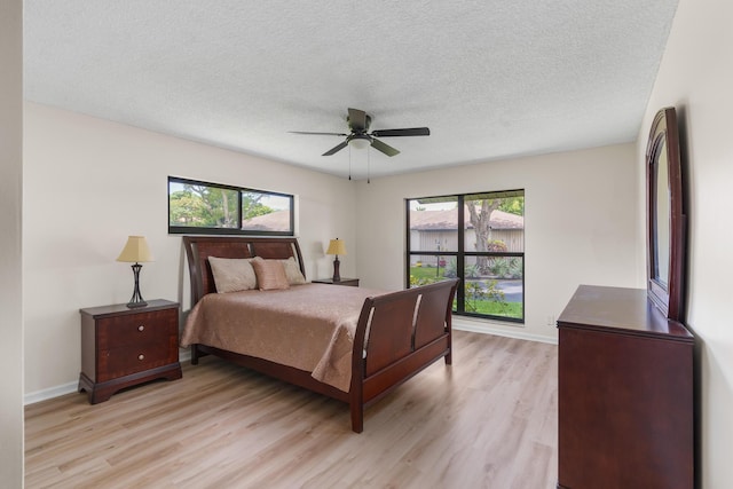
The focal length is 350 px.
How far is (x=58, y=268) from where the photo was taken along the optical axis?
2963 mm

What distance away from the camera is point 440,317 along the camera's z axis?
3.46 m

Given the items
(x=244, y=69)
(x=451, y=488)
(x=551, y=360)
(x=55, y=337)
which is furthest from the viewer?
(x=551, y=360)

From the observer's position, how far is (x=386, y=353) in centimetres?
266

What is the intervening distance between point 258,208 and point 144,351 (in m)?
2.23

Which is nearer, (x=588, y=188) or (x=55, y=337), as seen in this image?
(x=55, y=337)

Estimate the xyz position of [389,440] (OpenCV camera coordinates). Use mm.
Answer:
(153, 1275, 2273)

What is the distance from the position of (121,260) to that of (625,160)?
5195 millimetres

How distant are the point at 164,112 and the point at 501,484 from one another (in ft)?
12.0

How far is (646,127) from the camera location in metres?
2.86

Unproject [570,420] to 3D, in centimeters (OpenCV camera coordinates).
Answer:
(90, 78, 154)

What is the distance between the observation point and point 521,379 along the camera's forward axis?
3234 mm

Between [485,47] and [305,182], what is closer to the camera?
[485,47]

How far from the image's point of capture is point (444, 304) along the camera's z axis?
351 cm

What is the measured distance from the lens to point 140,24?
1840mm

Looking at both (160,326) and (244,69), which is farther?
(160,326)

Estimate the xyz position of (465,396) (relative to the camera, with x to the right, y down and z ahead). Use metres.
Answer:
(0.82, 1.26, 2.89)

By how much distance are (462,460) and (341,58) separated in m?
2.52

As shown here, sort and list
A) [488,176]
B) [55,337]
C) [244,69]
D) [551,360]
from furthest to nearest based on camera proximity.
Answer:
1. [488,176]
2. [551,360]
3. [55,337]
4. [244,69]

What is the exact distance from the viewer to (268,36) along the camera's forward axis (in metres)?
1.93

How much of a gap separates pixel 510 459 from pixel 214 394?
232 centimetres

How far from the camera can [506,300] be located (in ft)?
16.0

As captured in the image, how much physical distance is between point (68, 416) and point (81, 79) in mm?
2446
